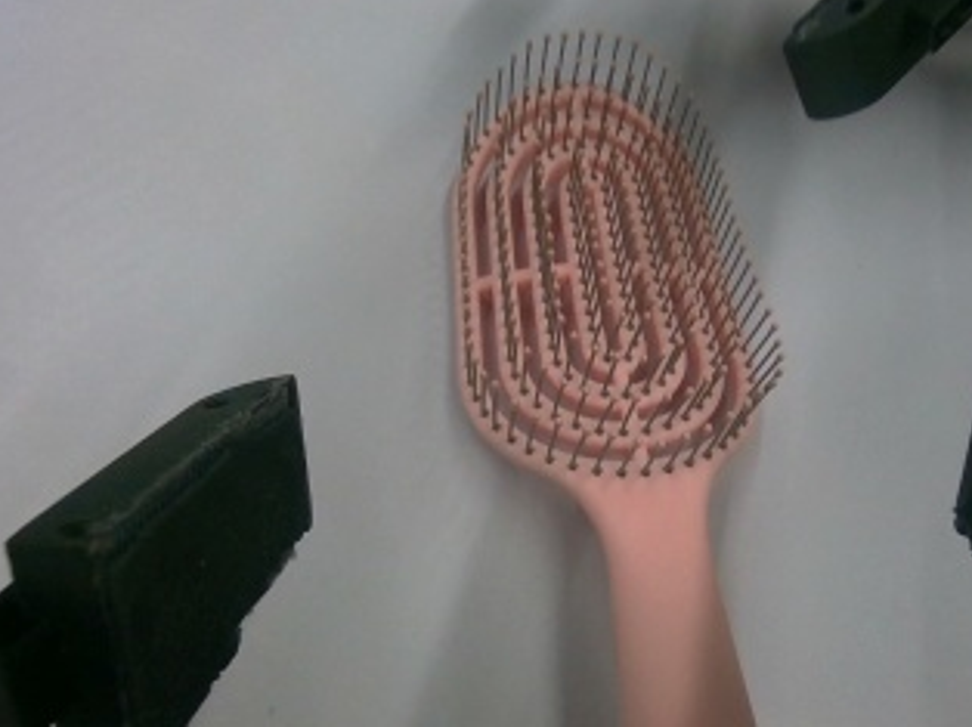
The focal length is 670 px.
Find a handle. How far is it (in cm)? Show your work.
Position in the image: (679, 669)
Opposite edges: (613, 617), (720, 598)
Apparent span = √((720 - 613)² + (617 - 598)²) = 109 px
Actual span ≈ 2.0 cm
Distance = focal length · actual span / apparent span = 670 · 2.0 / 109 = 12.3 cm
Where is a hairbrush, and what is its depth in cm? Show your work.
Position in the image: (620, 348)
Opposite edges: (462, 388), (778, 374)
Apparent span = √((778 - 462)² + (388 - 374)²) = 316 px
Actual span ≈ 7.9 cm
Distance = focal length · actual span / apparent span = 670 · 7.9 / 316 = 16.8 cm
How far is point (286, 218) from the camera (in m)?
0.184
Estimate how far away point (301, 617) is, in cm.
13.4
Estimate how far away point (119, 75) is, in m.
0.208
